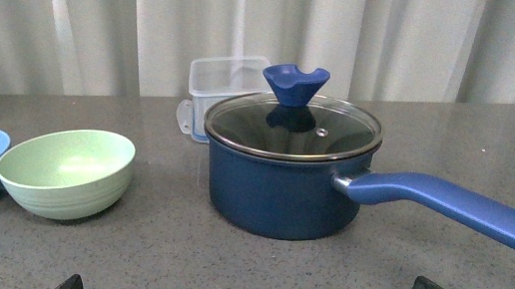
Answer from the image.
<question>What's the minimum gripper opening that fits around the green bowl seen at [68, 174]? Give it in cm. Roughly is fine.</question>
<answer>approx. 11 cm</answer>
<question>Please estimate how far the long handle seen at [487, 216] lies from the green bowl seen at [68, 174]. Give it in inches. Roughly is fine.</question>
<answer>approx. 15 in</answer>
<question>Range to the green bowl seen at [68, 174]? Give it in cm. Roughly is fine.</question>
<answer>approx. 45 cm</answer>
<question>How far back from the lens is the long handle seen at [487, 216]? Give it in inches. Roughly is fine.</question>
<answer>approx. 9 in</answer>
